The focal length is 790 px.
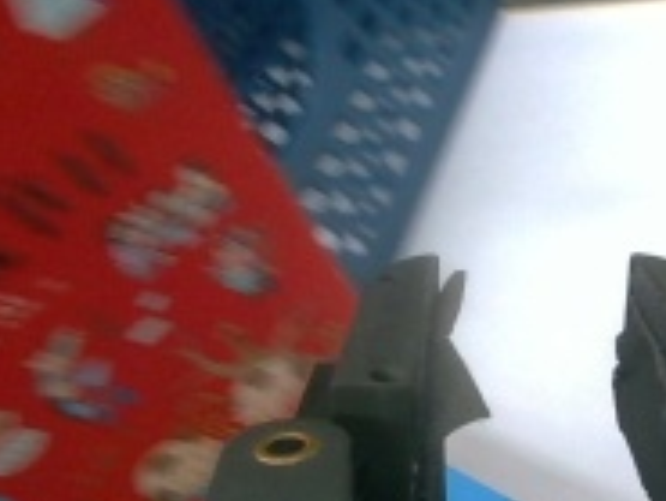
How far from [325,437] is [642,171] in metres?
0.29

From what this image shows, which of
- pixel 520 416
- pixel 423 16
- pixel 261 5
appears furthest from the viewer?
pixel 261 5

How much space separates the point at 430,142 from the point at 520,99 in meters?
0.05

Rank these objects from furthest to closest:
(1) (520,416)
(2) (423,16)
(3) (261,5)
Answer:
(3) (261,5) > (2) (423,16) > (1) (520,416)

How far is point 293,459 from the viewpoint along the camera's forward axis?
73mm

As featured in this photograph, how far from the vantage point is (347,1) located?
32.2 cm

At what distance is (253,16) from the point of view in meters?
0.40

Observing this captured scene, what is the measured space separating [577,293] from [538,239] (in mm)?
35

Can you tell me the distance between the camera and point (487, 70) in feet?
1.35

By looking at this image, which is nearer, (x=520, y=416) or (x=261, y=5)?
(x=520, y=416)

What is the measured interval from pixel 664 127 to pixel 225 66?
208mm

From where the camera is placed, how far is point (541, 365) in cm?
29.4

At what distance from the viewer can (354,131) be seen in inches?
13.11

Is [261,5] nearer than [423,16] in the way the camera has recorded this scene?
No

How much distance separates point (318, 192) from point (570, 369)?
12.0 cm

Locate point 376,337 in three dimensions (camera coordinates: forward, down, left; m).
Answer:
(0.087, 0.010, -0.005)

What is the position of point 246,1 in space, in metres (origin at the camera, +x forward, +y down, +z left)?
(0.394, -0.120, 0.040)

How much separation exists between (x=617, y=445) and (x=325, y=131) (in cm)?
16.2

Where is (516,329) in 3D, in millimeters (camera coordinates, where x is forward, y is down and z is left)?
(309, 32, -74)

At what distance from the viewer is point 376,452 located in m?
0.08

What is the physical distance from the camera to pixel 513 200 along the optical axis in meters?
0.35

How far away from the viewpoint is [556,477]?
0.873 feet

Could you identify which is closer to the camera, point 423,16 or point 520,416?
point 520,416
